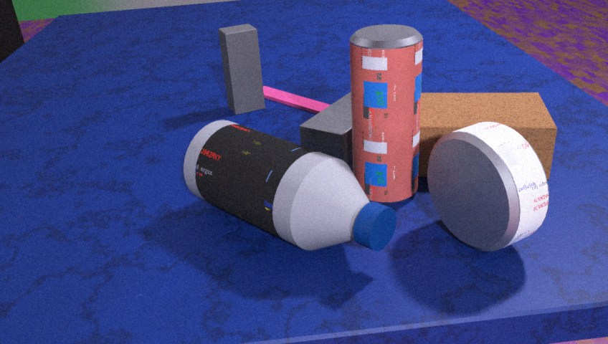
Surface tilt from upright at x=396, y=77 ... 0°
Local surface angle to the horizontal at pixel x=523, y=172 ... 52°
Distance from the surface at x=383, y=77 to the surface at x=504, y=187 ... 11.5 cm
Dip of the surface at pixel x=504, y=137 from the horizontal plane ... 16°
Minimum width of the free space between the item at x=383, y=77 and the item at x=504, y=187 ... 2.4 cm
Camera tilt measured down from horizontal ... 28°
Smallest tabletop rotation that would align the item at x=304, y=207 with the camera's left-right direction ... 43°
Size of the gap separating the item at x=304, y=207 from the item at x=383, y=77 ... 2.8 cm
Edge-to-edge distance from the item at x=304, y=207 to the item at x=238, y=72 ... 15.7 cm
